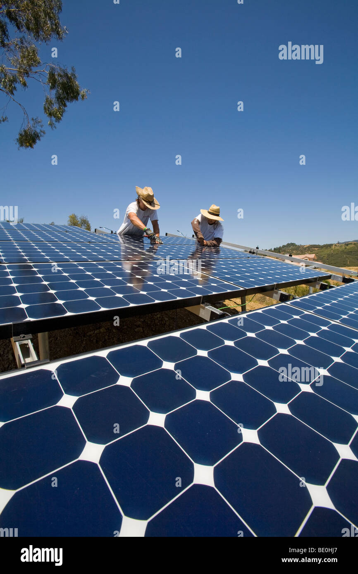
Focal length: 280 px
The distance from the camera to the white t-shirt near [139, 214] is 4.19 m.
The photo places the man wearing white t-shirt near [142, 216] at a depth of 4.25 m.
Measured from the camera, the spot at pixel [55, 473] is 0.85 m away.
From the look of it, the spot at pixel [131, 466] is 0.87 m from the camera.
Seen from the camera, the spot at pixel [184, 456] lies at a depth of 0.90 m.
